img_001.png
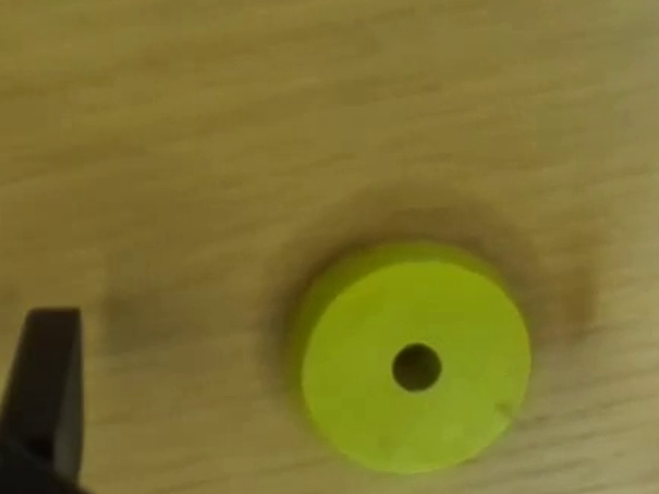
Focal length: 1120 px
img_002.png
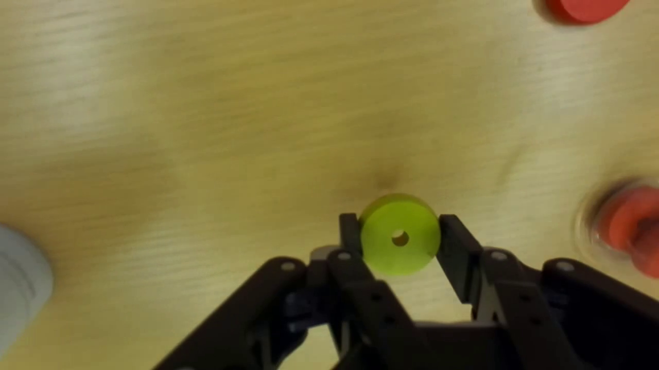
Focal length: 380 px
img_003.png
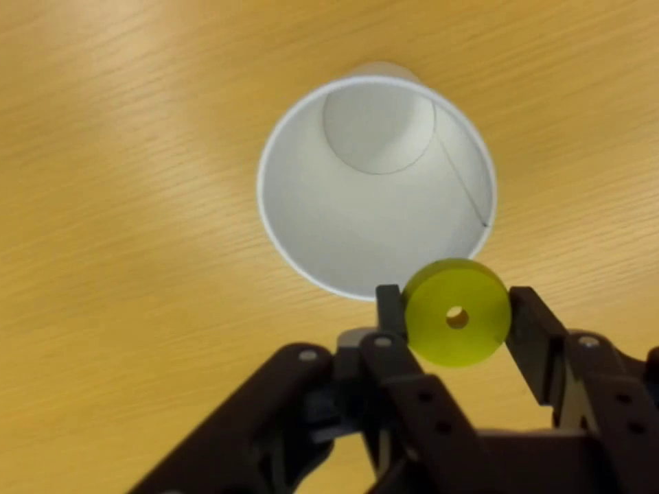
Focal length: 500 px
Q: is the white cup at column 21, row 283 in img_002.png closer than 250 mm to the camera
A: Yes.
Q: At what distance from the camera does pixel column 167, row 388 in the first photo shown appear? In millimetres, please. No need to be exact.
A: Pixel column 167, row 388 in the first photo shown lies at roughly 177 mm from the camera.
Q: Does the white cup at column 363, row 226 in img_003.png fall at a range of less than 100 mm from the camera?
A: No.
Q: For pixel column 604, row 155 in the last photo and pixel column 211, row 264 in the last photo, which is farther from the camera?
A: Between pixel column 604, row 155 in the last photo and pixel column 211, row 264 in the last photo, the one lying at greater depth is pixel column 211, row 264 in the last photo.
